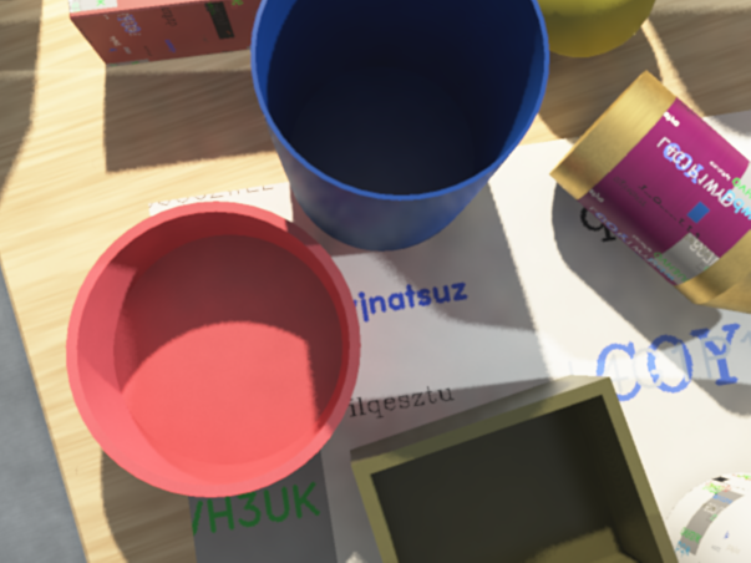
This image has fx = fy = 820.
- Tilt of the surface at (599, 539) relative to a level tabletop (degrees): 0
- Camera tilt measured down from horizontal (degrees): 84
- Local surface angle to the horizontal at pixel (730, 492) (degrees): 90
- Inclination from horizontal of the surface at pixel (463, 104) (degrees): 87
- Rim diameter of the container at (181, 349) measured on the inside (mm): 97
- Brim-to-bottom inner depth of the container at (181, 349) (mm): 37
